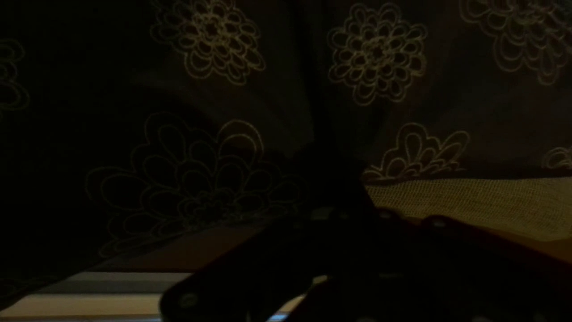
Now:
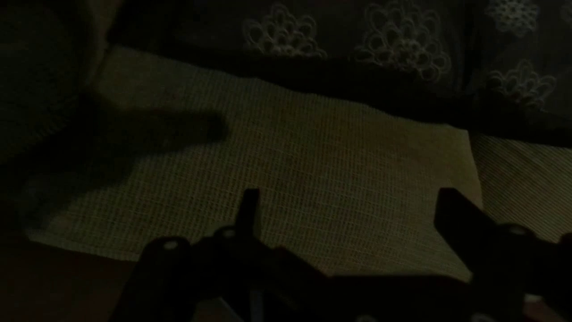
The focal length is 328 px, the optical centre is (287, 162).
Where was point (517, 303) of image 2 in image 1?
on the gripper
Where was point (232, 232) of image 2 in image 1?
on the gripper
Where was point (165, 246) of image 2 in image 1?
on the gripper
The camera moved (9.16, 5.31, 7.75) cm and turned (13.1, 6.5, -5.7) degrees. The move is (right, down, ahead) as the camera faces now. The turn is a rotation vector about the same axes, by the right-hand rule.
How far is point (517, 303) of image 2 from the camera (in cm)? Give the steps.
Same point in image 1: it moves with the camera, so can't triangulate
Estimated depth ≈ 7.5 cm
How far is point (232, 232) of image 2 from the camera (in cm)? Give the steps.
Same point in image 1: it moves with the camera, so can't triangulate
Estimated depth ≈ 11.6 cm
